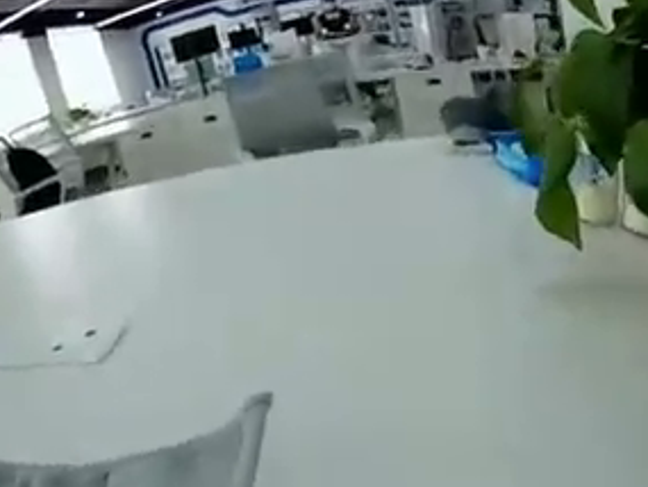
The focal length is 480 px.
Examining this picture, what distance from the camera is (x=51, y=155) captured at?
8.104 feet

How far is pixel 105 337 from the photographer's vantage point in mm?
372

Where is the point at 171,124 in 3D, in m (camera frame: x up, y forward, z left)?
(0.697, 2.585, 0.824)

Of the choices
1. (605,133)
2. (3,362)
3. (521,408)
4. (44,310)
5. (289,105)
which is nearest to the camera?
(521,408)

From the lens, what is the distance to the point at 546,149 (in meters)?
0.322

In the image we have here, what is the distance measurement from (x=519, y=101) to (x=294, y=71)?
2069 mm

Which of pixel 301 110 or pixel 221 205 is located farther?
pixel 301 110

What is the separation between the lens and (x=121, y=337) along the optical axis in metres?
0.368

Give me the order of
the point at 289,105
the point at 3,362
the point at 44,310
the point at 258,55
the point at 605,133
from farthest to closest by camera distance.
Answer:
the point at 258,55
the point at 289,105
the point at 44,310
the point at 3,362
the point at 605,133

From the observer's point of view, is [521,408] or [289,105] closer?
[521,408]

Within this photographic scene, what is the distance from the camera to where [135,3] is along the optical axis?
5.977 metres

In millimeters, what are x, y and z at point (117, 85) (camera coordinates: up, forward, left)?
(2226, 5838, 2627)

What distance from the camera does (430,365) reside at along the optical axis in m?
0.284

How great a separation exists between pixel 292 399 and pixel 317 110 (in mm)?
2148

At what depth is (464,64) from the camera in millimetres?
2309

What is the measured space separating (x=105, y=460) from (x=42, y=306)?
29.7 centimetres

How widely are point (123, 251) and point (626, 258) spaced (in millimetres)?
556

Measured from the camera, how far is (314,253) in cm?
45.9

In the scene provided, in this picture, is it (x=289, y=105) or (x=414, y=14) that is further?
(x=414, y=14)

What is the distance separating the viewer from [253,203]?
64.5 centimetres

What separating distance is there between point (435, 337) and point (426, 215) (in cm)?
22.1

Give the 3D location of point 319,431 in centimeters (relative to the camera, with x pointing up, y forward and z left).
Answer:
(-9.9, 24.5, 0.0)

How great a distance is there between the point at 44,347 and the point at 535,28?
3055 millimetres
